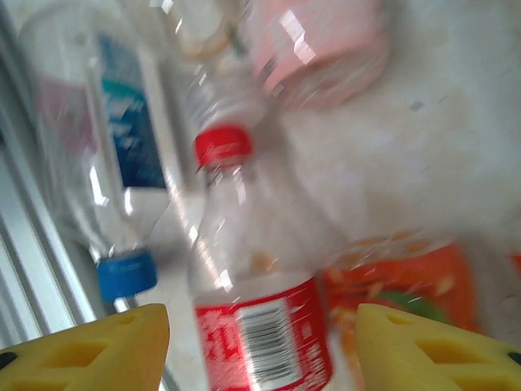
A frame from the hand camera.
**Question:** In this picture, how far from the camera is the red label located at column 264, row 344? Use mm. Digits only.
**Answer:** 129

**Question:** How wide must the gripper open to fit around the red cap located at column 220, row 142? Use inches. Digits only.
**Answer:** 0.7

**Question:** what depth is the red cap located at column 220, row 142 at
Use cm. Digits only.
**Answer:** 15.8

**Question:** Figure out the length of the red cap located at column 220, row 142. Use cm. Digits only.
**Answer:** 2.9

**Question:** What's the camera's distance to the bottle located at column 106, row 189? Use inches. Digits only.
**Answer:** 6.6

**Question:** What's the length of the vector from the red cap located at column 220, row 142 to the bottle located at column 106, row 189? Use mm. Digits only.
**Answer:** 67

